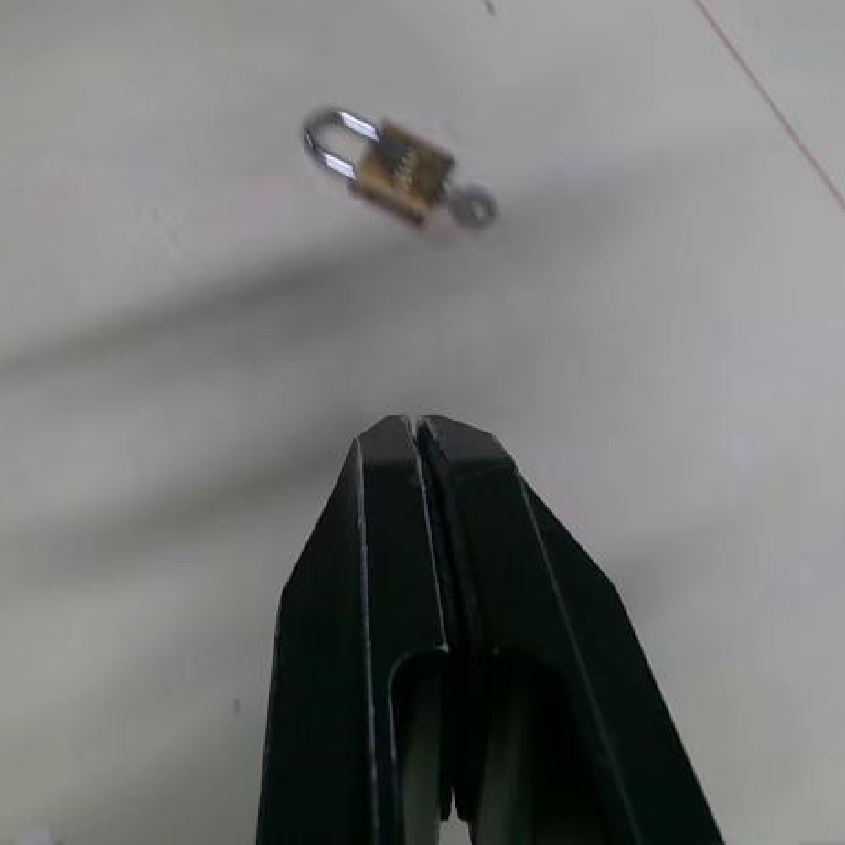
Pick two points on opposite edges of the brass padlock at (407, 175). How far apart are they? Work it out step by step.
Real size ≈ 5.9 cm
Endpoints: (305, 122), (492, 219)
Apparent size = √((492 − 305)² + (219 − 122)²) = 211 px
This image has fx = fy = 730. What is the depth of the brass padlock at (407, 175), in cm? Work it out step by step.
Distance = focal length × real size / apparent size = 730 × 5.9 / 211 = 20.4 cm
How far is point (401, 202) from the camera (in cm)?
19.4
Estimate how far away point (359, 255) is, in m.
0.188
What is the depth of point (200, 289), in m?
0.176
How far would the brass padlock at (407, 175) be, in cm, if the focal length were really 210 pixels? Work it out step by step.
Distance = focal length × real size / apparent size = 210 × 5.9 / 211 = 5.9 cm
